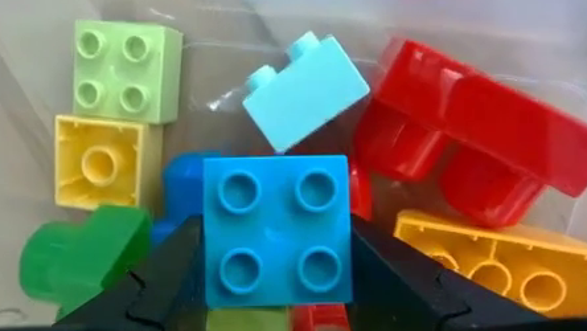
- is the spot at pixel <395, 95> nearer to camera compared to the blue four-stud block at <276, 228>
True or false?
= False
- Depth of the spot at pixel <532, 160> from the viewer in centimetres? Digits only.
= 12.8
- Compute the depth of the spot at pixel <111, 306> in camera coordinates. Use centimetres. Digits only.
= 6.0
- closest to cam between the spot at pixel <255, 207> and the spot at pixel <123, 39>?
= spot at pixel <255, 207>
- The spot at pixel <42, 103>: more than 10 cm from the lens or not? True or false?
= True
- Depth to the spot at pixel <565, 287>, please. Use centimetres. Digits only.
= 14.2
